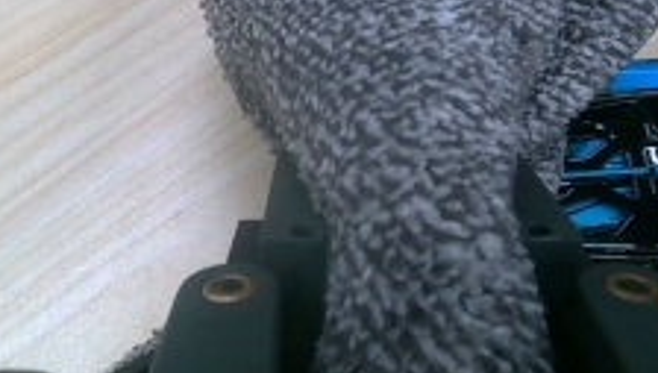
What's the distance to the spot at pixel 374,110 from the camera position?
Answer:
7.9 cm
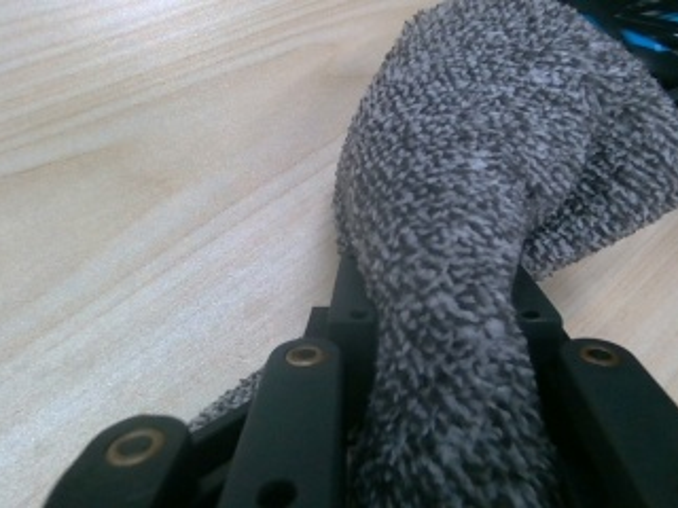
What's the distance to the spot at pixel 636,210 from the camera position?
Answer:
8.6 cm
